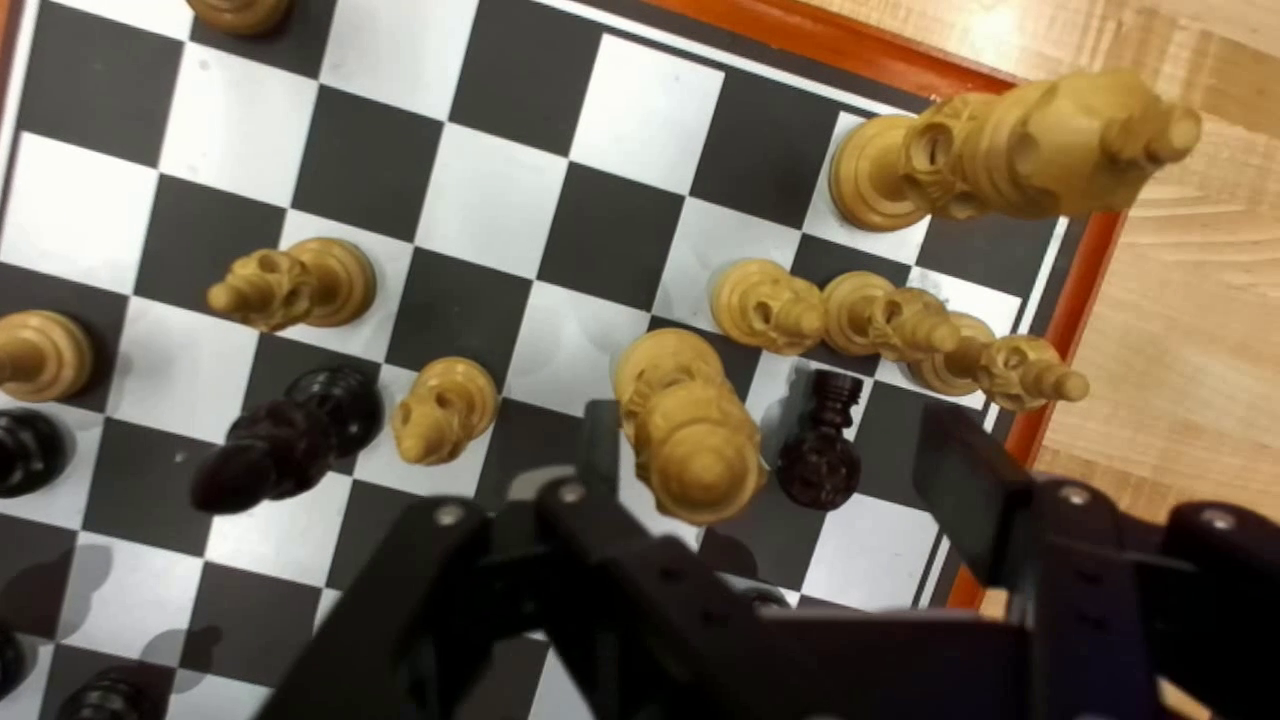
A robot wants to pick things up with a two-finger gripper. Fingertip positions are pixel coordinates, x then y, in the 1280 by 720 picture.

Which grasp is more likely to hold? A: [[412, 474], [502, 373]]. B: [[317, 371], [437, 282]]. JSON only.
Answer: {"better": "A", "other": "misses"}

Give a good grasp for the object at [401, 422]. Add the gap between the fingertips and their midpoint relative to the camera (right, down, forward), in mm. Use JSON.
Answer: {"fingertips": [[423, 300], [447, 528]], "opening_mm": 65, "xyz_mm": [-58, 15, 206]}

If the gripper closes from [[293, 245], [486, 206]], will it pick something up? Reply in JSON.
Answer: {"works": false, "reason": "finger_hits_object"}

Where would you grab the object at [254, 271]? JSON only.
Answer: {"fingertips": [[282, 210], [305, 363]]}

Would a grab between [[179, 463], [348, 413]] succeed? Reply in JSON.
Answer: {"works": true}

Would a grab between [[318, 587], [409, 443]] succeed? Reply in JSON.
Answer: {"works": false, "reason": "misses"}

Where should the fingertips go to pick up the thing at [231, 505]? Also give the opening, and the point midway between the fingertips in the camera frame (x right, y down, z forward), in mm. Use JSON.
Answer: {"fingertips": [[187, 531], [363, 384]], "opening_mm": 59, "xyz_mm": [-92, 24, 185]}

